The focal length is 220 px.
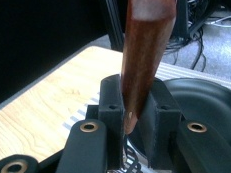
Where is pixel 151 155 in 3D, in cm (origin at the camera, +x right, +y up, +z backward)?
(1.4, -2.6, -8.4)

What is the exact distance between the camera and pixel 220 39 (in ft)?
5.444

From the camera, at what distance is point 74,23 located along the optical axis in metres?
1.382

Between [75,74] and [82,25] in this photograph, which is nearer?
[75,74]

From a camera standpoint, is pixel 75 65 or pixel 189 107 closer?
pixel 189 107

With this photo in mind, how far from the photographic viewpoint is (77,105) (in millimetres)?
513

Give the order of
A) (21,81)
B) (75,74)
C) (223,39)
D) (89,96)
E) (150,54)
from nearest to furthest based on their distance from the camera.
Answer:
(150,54), (89,96), (75,74), (21,81), (223,39)

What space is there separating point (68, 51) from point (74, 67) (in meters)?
0.778

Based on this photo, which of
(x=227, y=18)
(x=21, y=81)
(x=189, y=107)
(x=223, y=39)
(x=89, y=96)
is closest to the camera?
(x=189, y=107)

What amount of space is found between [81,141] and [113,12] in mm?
1548

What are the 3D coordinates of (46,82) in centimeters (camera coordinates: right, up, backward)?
(-19.9, 1.2, -62.2)

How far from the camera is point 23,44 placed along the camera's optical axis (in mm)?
1127

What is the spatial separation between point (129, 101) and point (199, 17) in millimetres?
1957

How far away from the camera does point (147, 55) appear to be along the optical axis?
2.63 inches

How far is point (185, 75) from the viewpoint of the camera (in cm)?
50.8

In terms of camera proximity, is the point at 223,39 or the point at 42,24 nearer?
the point at 42,24

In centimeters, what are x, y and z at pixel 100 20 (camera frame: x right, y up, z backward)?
(-11.0, 48.1, -157.4)

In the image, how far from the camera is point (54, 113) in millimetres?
509

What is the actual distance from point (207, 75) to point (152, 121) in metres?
0.454

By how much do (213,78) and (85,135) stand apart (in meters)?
0.469

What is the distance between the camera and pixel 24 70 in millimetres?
1166

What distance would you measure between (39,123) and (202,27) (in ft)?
5.717

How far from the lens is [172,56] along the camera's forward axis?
1621mm
